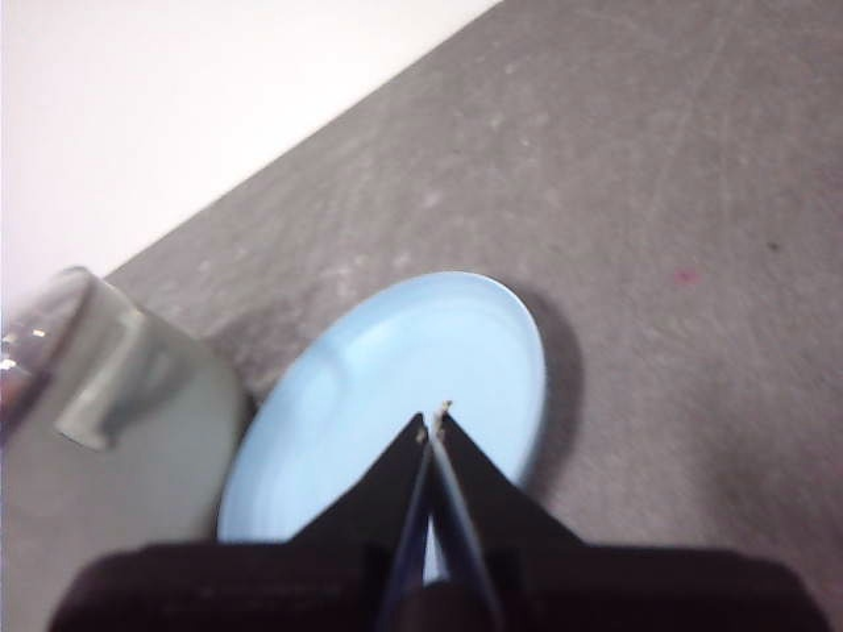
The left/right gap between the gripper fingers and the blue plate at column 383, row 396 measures 28 mm left.
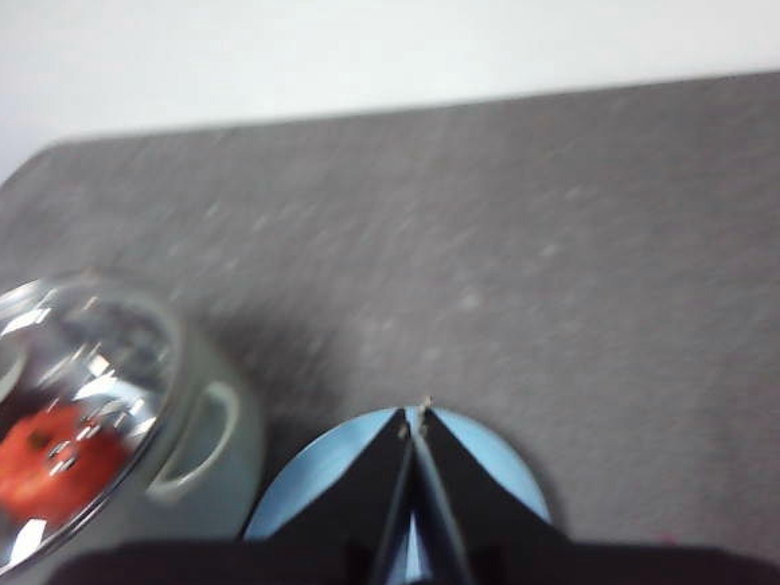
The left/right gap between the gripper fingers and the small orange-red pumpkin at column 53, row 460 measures 225 mm left.
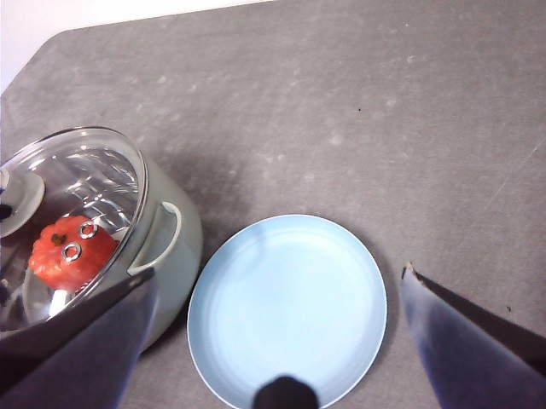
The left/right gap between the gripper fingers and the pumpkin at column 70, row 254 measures 206 mm left.
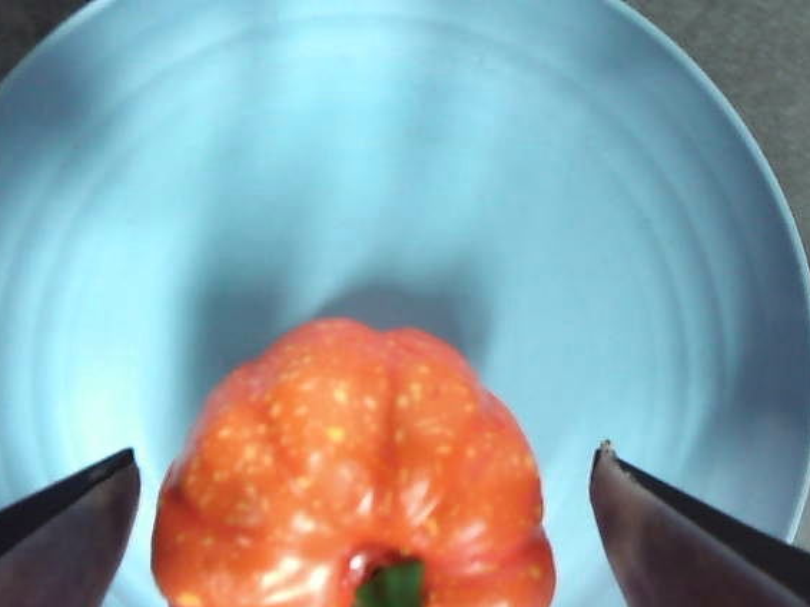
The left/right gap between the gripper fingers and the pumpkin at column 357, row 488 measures 2 mm left.
